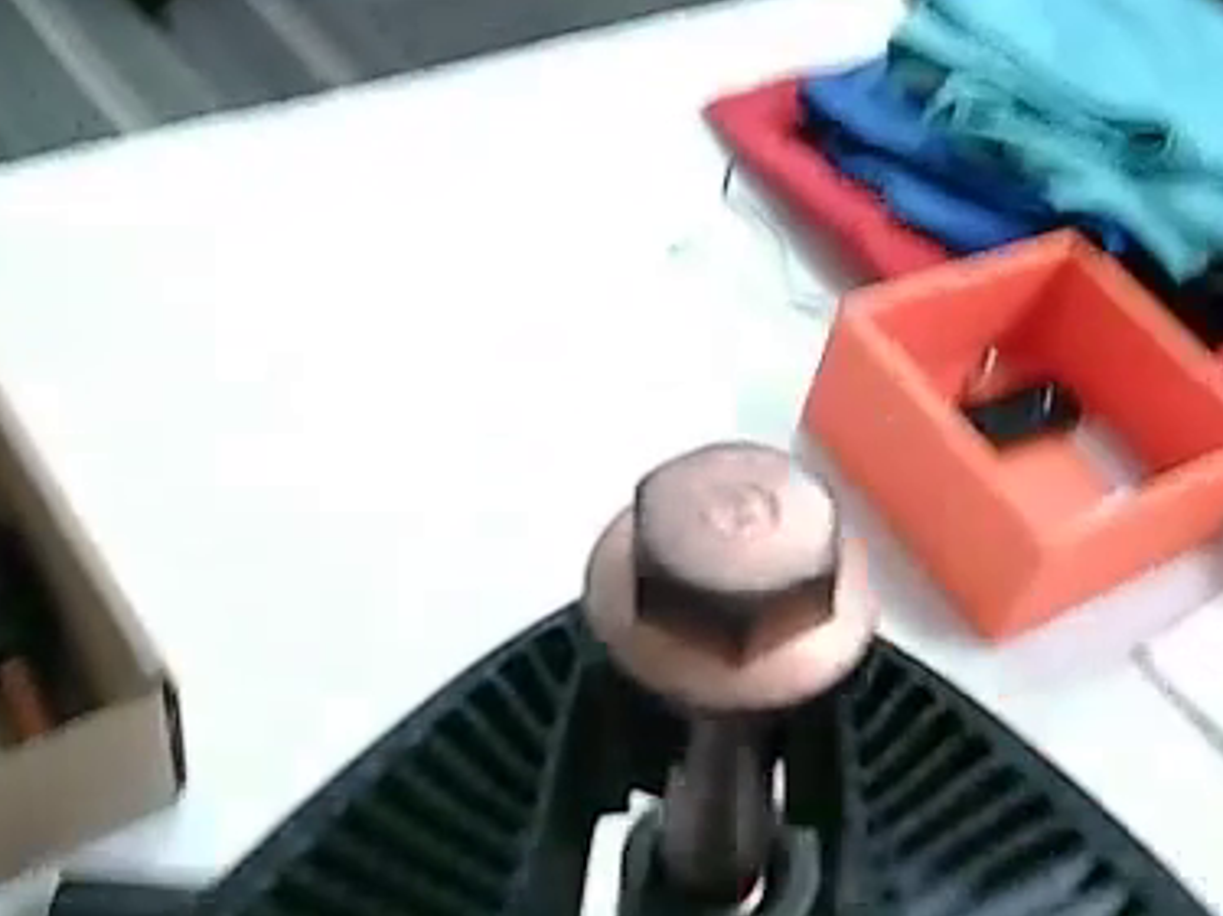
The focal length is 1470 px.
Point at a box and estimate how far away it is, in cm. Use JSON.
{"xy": [1025, 529], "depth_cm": 38.7}
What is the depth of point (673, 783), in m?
0.123
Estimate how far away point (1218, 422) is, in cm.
45.2
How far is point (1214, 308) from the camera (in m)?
0.500
